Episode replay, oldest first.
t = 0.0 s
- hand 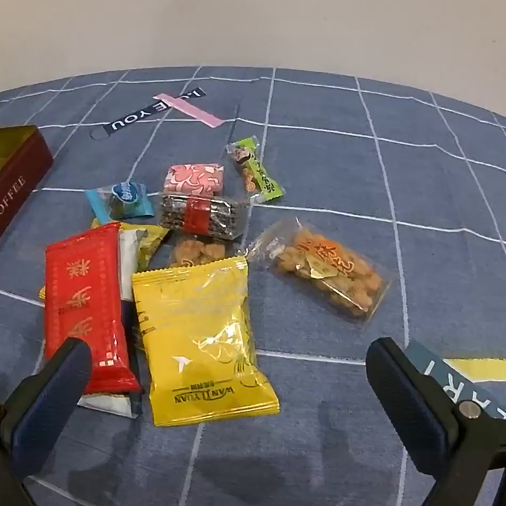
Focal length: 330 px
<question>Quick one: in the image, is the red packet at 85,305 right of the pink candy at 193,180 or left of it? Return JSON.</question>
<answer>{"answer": "left"}</answer>
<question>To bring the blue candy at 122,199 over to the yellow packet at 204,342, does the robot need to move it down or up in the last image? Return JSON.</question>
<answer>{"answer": "down"}</answer>
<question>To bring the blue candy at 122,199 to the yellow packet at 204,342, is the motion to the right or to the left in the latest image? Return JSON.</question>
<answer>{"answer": "right"}</answer>
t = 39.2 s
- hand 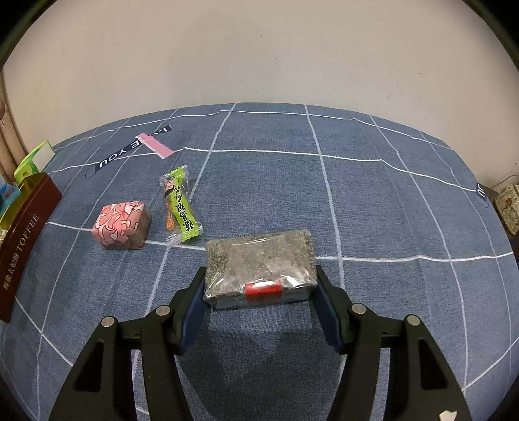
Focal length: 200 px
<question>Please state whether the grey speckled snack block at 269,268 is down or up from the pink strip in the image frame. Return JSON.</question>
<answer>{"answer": "down"}</answer>
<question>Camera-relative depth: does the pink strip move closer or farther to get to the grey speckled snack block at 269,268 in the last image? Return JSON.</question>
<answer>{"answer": "closer"}</answer>
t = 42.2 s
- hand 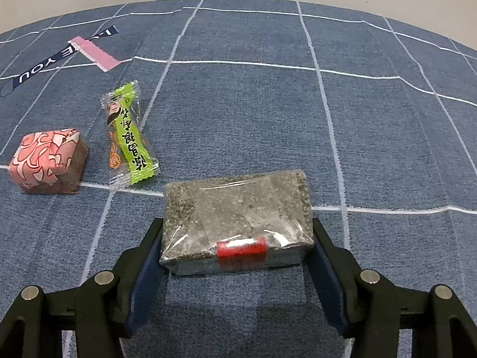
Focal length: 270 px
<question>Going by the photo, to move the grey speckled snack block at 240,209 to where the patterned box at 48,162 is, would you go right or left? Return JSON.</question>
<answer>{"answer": "left"}</answer>
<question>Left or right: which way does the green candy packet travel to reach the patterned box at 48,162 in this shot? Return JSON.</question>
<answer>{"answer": "left"}</answer>
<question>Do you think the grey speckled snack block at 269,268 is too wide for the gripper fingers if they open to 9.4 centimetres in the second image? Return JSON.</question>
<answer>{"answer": false}</answer>
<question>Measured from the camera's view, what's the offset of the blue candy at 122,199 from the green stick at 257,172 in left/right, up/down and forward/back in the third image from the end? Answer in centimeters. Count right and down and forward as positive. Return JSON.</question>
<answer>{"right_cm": -11.3, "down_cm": 2.5, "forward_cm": -2.0}</answer>
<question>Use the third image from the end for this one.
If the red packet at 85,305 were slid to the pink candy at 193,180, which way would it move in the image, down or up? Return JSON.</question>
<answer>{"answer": "up"}</answer>
